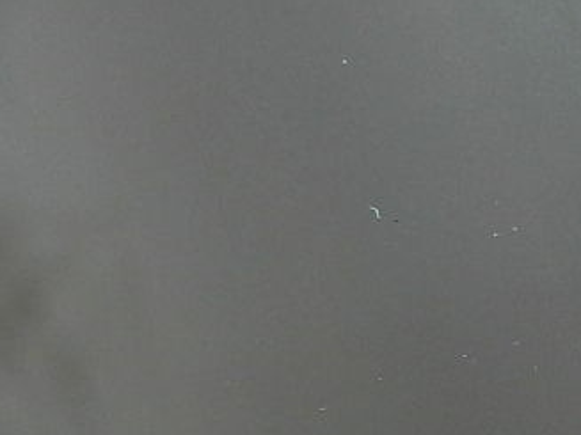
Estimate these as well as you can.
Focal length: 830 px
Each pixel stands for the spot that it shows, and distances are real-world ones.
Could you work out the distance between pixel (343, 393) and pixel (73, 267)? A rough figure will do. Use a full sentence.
Pixel (343, 393) and pixel (73, 267) sit about 16 cm from each other.
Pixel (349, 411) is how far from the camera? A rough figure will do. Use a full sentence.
Pixel (349, 411) is at a depth of 41 cm.
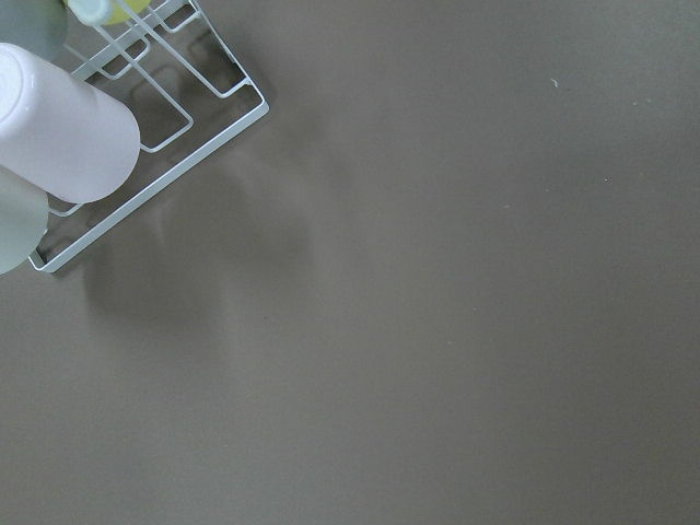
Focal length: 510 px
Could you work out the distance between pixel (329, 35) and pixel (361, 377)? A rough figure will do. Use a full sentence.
Pixel (329, 35) and pixel (361, 377) sit about 28 cm from each other.
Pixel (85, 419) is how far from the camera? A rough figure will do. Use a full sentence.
Pixel (85, 419) is at a depth of 40 cm.
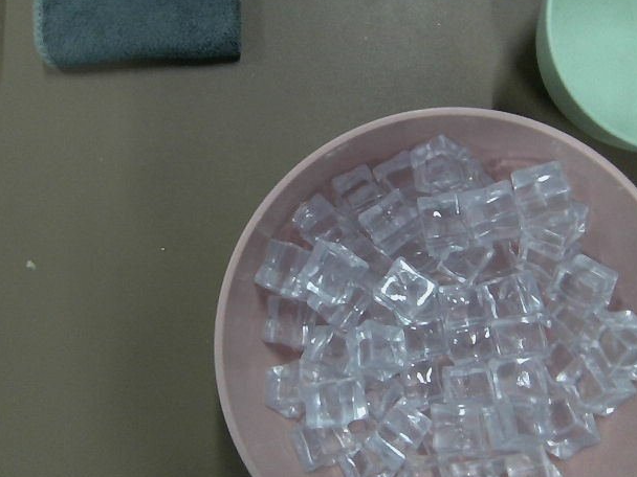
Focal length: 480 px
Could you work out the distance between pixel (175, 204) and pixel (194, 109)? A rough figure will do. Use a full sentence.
Pixel (175, 204) and pixel (194, 109) sit about 6 cm from each other.
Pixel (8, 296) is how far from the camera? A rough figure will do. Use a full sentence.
Pixel (8, 296) is at a depth of 31 cm.
